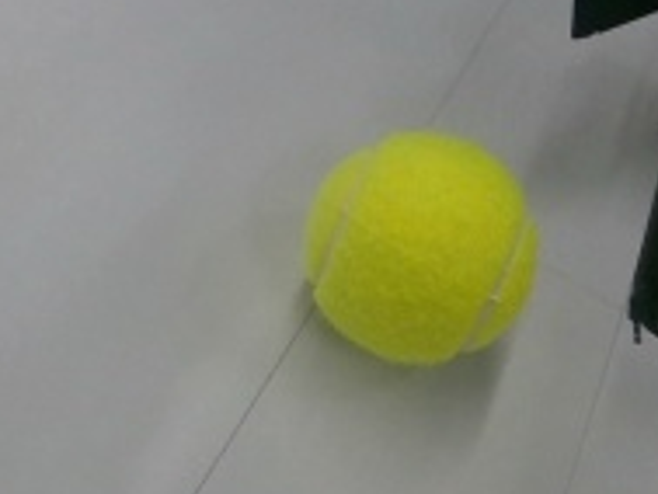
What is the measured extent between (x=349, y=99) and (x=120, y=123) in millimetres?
93

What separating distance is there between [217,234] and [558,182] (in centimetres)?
14.1

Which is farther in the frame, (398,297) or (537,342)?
(537,342)

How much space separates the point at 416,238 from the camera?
196mm

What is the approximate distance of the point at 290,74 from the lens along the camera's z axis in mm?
304

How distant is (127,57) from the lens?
28.6 cm

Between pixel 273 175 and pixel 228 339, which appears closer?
pixel 228 339

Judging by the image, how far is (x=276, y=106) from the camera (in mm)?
291

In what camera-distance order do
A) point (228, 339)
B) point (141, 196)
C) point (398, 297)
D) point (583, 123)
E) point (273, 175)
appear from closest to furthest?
1. point (398, 297)
2. point (228, 339)
3. point (141, 196)
4. point (273, 175)
5. point (583, 123)

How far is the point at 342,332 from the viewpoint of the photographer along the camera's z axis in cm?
22.2

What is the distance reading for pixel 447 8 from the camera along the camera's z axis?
1.167 feet

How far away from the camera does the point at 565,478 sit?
0.236m

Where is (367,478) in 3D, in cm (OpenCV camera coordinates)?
(1.0, 6.6, 21.9)

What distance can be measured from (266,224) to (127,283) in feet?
0.175

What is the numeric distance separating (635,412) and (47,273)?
0.632 feet

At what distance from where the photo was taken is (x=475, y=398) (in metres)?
0.243

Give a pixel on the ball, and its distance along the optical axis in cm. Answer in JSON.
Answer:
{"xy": [419, 245], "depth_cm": 19.6}

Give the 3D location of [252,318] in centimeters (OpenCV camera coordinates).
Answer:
(-2.5, 2.2, 23.7)
